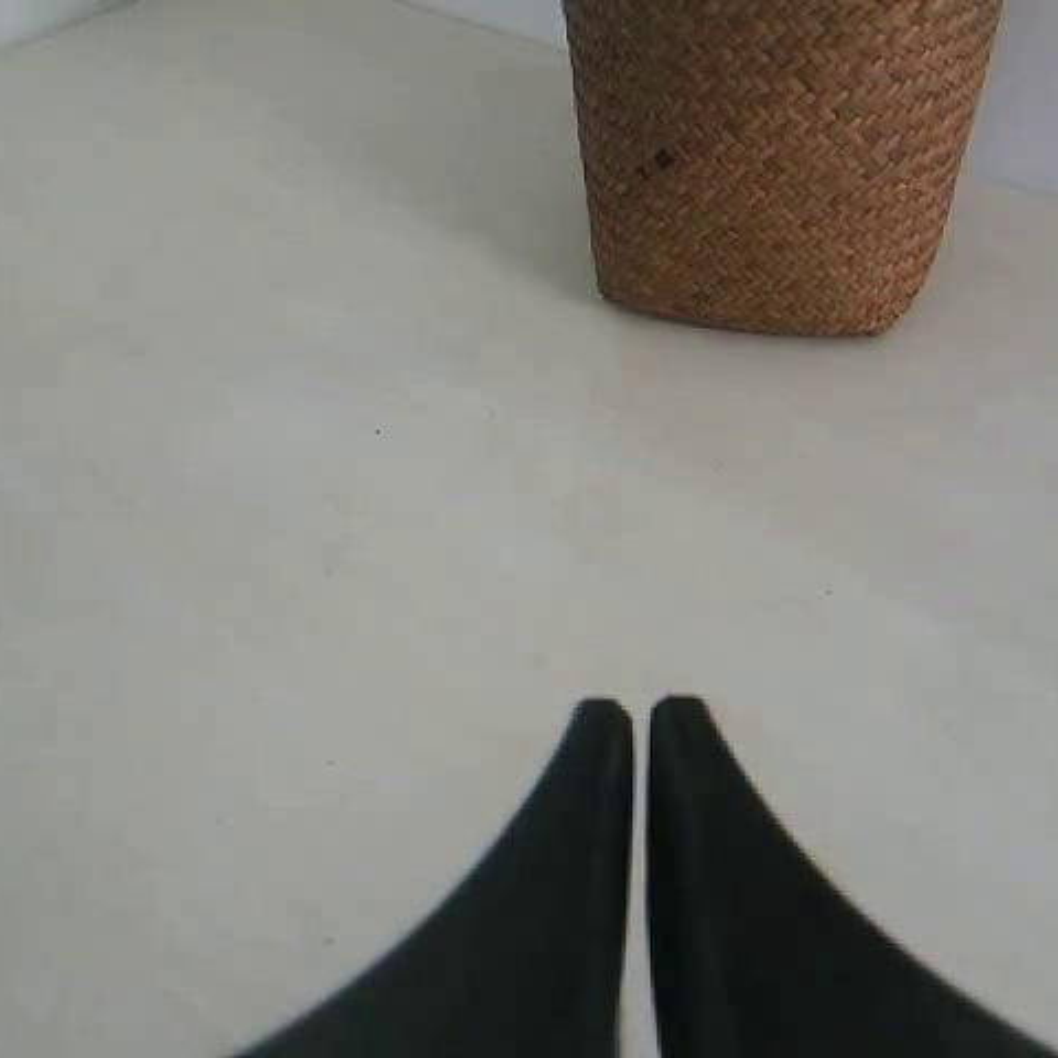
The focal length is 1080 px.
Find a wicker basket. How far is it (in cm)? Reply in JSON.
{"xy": [772, 144], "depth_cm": 49.4}
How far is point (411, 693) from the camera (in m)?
0.427
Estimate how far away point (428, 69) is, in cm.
86.1
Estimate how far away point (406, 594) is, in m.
0.465
